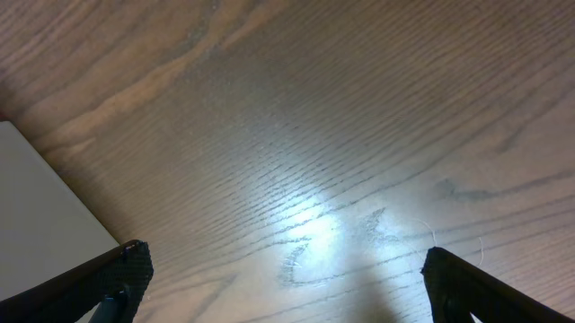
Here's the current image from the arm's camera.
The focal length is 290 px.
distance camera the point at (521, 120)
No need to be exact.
approximately 219 mm
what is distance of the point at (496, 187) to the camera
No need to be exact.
approximately 239 mm
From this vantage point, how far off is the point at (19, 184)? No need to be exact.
approximately 236 mm
